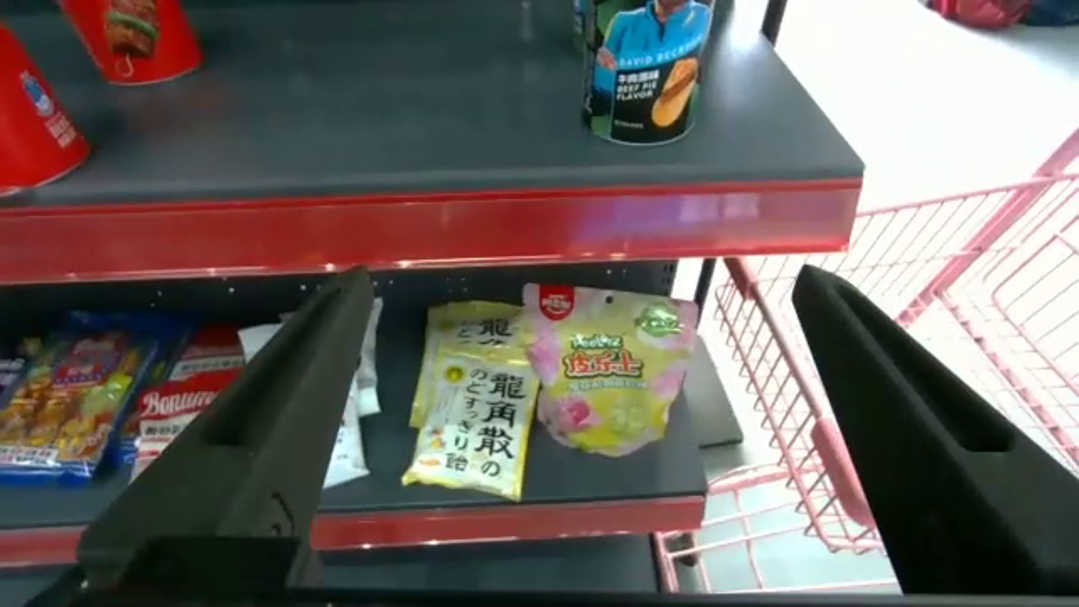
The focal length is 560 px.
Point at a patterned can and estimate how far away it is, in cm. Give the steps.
Position in the image: (646, 36)
Opposite edges: (585, 72), (698, 72)
Size in pixels = 698 − 585 = 113 px
Physical size ≈ 5.8 cm
Distance = focal length × physical size ÷ size in pixels = 560 × 5.8 ÷ 113 = 28.7 cm
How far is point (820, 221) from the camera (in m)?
0.305
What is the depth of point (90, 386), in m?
0.671
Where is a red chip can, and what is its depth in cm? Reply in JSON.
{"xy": [137, 34], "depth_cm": 37.2}
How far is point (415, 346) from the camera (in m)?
0.735
